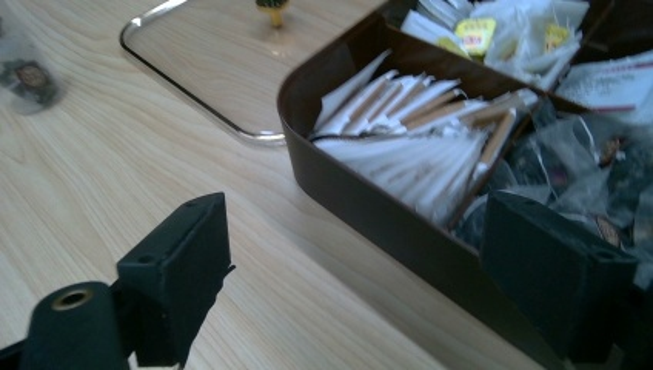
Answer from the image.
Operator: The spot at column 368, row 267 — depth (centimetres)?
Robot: 20.2 cm
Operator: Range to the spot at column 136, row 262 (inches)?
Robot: 2.5 in
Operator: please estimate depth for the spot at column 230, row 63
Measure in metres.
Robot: 0.314 m
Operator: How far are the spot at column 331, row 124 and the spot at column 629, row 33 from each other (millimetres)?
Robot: 246 mm
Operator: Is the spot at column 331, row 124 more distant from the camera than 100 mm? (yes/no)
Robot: yes
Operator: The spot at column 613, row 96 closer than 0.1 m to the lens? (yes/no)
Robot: no
